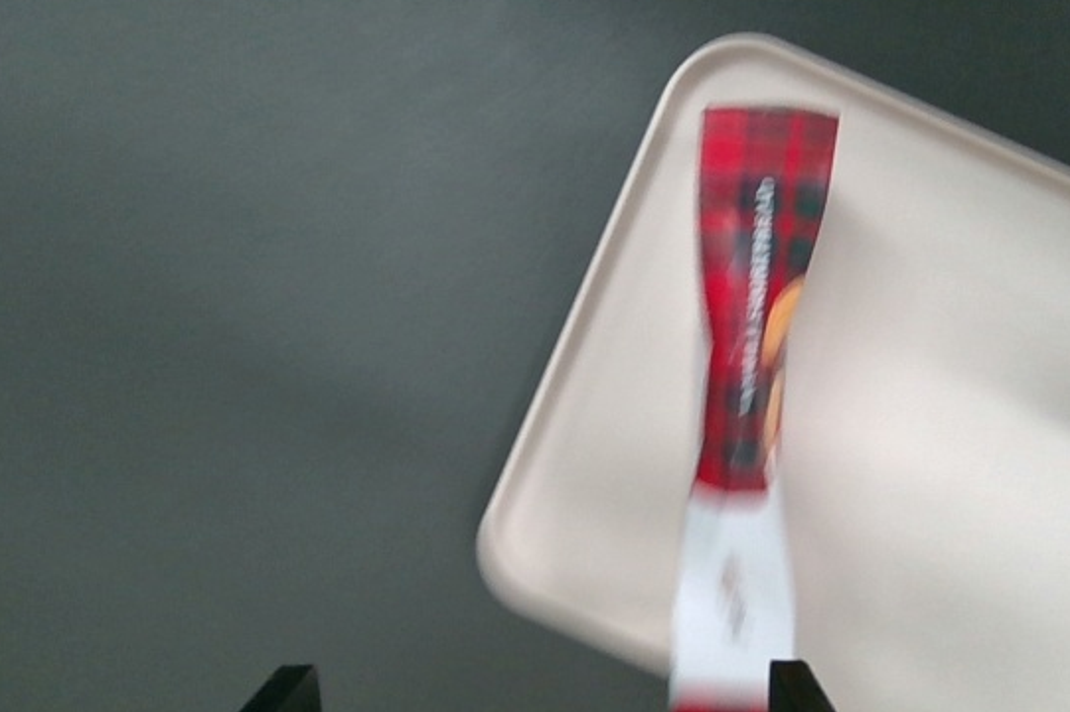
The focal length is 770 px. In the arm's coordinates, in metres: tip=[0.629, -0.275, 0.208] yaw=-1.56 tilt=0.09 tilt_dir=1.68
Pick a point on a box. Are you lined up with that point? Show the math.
Box: pixel (986, 472)
Where the gripper would land: (603, 462)
Gap right in the image ≈ 0.171 m
Gap up in the image ≈ -0.004 m
Image right, in the arm's axes = (cos(yaw), sin(yaw)) = (cos(-1.56), sin(-1.56)) = (0.011, -1.000)
Image up, in the arm's axes = (-sin(yaw), cos(yaw)) = (1.000, 0.011)
Move = gap right × image right + gap up × image up = 0.171 × (0.011, -1.000) + (-0.004) × (1.000, 0.011) = (-0.002, -0.171) m
Goal = tip + move = (0.629, -0.275) + (-0.002, -0.171) = (0.627, -0.446) m
Distance to move = √((-0.002)² + (-0.171)²) = 0.171 m
Lined up (within 0.02 m)? 0.171 ≥ 0.02, so no
